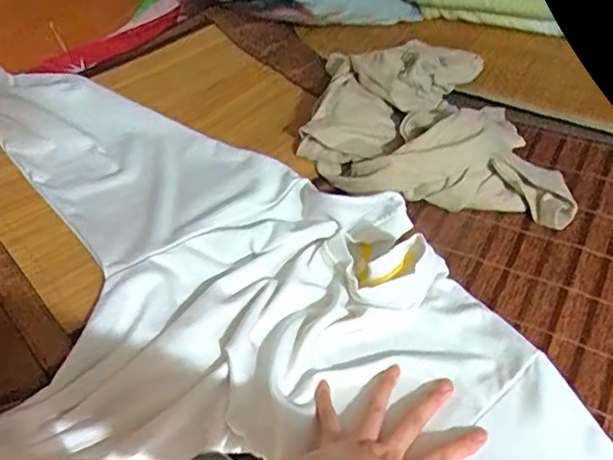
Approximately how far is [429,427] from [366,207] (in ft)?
0.769

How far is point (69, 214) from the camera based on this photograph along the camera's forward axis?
64.2cm

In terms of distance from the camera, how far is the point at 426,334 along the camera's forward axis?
0.556 metres

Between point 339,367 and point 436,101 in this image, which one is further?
point 436,101

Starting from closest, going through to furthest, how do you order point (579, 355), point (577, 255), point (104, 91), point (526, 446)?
point (526, 446) < point (579, 355) < point (577, 255) < point (104, 91)

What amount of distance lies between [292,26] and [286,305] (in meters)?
0.431

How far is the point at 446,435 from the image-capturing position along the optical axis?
19.38 inches

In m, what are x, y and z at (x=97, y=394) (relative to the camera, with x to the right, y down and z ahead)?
(-0.187, 0.147, 0.512)

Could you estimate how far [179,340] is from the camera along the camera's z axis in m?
0.534

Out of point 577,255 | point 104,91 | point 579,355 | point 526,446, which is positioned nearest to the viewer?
point 526,446

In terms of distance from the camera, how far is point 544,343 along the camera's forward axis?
1.794 ft

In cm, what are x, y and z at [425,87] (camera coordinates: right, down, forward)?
(15.3, -18.3, 73.7)

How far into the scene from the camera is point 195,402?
1.687ft

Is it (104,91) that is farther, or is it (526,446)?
(104,91)

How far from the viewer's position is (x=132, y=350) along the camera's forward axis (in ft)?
1.759

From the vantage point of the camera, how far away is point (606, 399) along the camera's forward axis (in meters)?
0.507

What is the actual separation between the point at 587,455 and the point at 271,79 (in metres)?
0.559

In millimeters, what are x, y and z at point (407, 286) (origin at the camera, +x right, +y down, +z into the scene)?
(97, 55, 552)

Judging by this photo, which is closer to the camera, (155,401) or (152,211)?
(155,401)

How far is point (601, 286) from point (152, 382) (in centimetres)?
45.0

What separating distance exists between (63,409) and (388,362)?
0.296 meters

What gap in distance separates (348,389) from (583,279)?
27.0 cm

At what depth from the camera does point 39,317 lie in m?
0.559
